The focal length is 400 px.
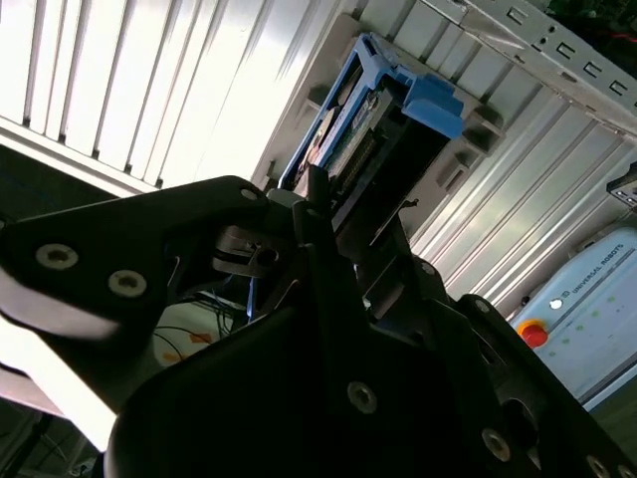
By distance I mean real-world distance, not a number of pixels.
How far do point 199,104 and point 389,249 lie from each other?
1.194 ft

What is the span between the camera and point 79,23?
0.390 m

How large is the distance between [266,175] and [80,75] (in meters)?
0.224

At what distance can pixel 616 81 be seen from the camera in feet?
0.781

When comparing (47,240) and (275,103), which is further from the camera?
(275,103)

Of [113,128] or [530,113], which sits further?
[113,128]

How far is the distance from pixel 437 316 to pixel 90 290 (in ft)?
0.244

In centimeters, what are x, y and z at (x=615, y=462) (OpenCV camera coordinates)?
(6.3, 4.8, 8.3)

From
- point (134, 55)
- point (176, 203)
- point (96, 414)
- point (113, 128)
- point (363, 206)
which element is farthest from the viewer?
point (113, 128)

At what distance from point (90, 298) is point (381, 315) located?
0.082 m

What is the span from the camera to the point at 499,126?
41.5 cm

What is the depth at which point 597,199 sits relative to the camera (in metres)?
0.466

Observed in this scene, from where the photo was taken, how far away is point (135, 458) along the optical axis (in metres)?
0.051

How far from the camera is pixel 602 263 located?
0.474 m

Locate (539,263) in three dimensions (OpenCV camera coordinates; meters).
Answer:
(0.294, 0.035, 0.517)

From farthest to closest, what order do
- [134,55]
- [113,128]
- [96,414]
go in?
1. [113,128]
2. [134,55]
3. [96,414]

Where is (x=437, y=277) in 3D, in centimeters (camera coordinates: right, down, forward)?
(3.7, 1.3, 12.2)

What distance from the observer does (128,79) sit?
417mm

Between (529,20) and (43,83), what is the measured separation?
468 millimetres

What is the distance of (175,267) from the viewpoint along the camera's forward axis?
0.308 feet

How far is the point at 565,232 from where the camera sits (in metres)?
0.492

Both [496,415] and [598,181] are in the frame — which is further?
[598,181]

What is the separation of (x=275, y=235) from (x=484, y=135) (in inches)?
14.19
